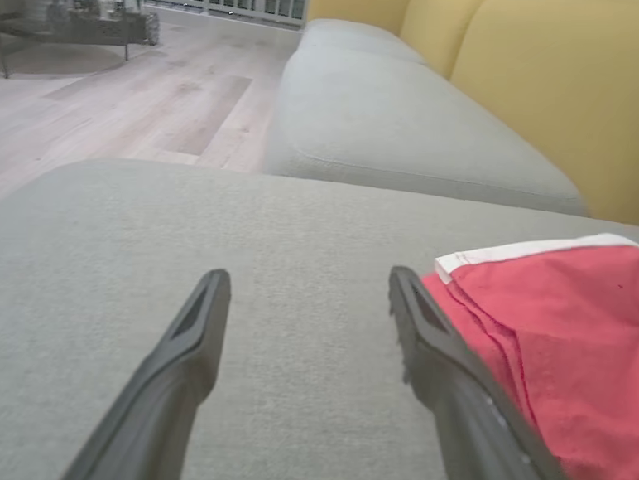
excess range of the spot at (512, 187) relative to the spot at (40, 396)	47.7 cm
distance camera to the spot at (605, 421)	21.0 cm
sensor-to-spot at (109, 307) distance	25.9 cm
